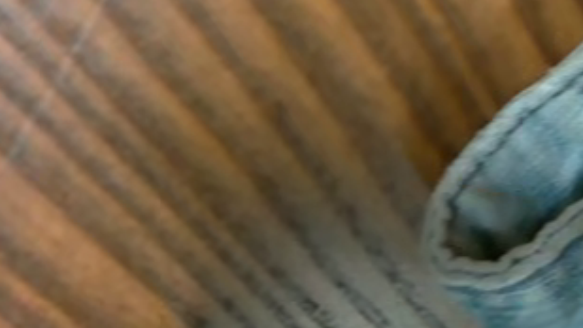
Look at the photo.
The spot at (480,147) sits 0.085 m from the camera.
The distance from the camera to the spot at (568,102) is 0.076 m.
The photo places the spot at (265,159) at a depth of 0.087 m.
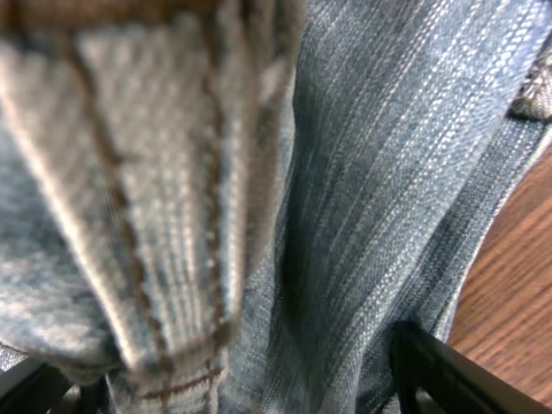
The spot at (44,384) sits 0.065 m from the camera.
The distance from the camera to the spot at (495,182) is 0.087 m.
The photo places the spot at (359,166) at a depth of 0.082 m.
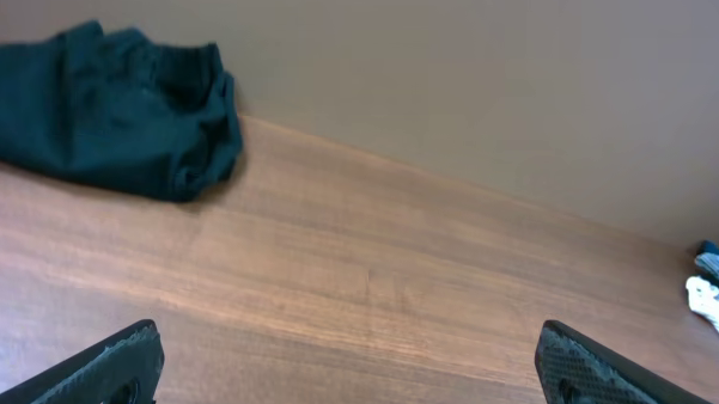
The spot at (599,126) sits 0.604 m from the camera.
The distance from the camera to the spot at (345,239) is 0.412 m.
The photo places the spot at (79,121) at a depth of 0.376 m.
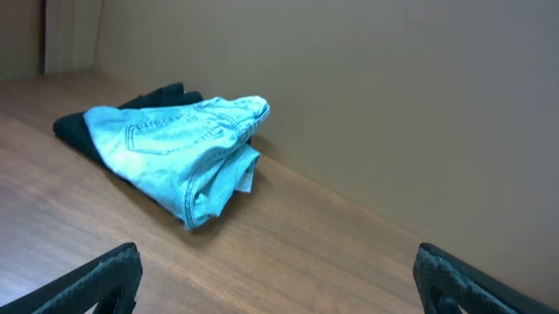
The spot at (475,248) sits 0.648 m from the camera.
The distance from the camera to the spot at (227,255) is 0.389 m.
The photo places the spot at (302,122) at a depth of 0.615 m.
